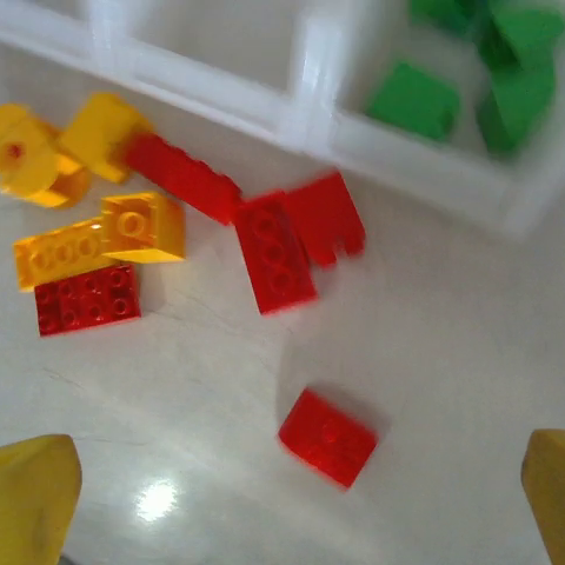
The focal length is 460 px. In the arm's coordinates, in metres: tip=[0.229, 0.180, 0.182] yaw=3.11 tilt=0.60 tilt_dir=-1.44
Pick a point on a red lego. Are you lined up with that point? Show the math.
Red lego: at (328, 440)
Where the gripper would land, going straight down: (333, 384)
Error right in the picture ≈ -0.002 m
Error up in the picture ≈ -0.026 m
Picture right, in the arm's axes = (cos(yaw), sin(yaw)) = (cos(3.11), sin(3.11)) = (-1.000, 0.032)
Picture up, in the arm's axes = (-sin(yaw), cos(yaw)) = (-0.032, -1.000)
Move = error right * picture right + error up * picture up = -0.002 * (-1.000, 0.032) + (-0.026) * (-0.032, -1.000) = (0.003, 0.026) m
Goal = tip + move = (0.229, 0.180) + (0.003, 0.026) = (0.232, 0.206) m
Distance to move = sqrt(0.003^2 + 0.026^2) = 0.026 m
Lined up (within 0.02 m)? 0.026 >= 0.02, so no
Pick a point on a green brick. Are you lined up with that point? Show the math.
Green brick: at (414, 102)
Where the gripper would land, going straight down: (333, 384)
Error right in the picture ≈ 0.047 m
Error up in the picture ≈ 0.143 m
Picture right, in the arm's axes = (cos(yaw), sin(yaw)) = (cos(3.11), sin(3.11)) = (-1.000, 0.032)
Picture up, in the arm's axes = (-sin(yaw), cos(yaw)) = (-0.032, -1.000)
Move = error right * picture right + error up * picture up = 0.047 * (-1.000, 0.032) + 0.143 * (-0.032, -1.000) = (-0.052, -0.141) m
Goal = tip + move = (0.229, 0.180) + (-0.052, -0.141) = (0.177, 0.039) m
Distance to move = sqrt((-0.052)^2 + (-0.141)^2) = 0.150 m
Lined up (within 0.02 m)? 0.150 >= 0.02, so no
